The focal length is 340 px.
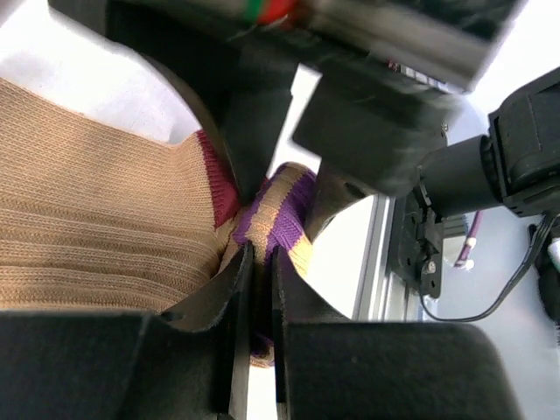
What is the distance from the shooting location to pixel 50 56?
0.14 meters

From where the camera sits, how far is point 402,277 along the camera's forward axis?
272mm

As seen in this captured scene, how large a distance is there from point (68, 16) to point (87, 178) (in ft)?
0.22

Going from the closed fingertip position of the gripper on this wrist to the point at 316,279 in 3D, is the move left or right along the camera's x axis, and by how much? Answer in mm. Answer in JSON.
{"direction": "right", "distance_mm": 29}

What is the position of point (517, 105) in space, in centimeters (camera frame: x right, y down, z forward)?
(16.9, -7.6, 24.0)

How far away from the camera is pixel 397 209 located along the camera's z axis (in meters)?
0.28

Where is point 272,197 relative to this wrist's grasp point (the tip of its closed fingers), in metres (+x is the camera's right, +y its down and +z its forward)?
(0.003, -0.024, 0.000)

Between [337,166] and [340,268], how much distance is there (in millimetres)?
182

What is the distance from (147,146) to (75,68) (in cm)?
4.5

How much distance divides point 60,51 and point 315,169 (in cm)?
15.5

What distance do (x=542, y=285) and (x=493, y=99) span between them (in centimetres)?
30.6

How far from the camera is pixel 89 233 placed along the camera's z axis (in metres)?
0.12

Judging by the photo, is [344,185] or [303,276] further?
[303,276]

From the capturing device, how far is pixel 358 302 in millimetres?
235

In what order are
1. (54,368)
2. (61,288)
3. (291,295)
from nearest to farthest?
(54,368)
(291,295)
(61,288)

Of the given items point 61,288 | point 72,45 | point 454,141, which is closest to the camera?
point 61,288

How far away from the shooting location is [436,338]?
3.2 centimetres

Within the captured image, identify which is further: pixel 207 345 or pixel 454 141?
pixel 454 141

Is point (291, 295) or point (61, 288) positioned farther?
point (61, 288)

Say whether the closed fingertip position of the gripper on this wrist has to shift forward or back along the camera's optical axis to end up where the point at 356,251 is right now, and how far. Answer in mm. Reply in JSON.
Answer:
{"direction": "forward", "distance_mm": 97}

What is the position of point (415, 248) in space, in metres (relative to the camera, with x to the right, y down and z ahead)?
(0.113, 0.030, 0.283)

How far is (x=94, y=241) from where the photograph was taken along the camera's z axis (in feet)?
0.40

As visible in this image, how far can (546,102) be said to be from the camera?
22.3 centimetres

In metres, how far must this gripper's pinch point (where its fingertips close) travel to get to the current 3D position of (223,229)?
0.03

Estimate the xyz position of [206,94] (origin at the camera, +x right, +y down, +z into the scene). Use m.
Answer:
(-0.022, -0.035, 0.102)

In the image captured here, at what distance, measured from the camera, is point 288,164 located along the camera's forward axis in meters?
0.16

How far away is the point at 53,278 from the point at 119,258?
0.02 m
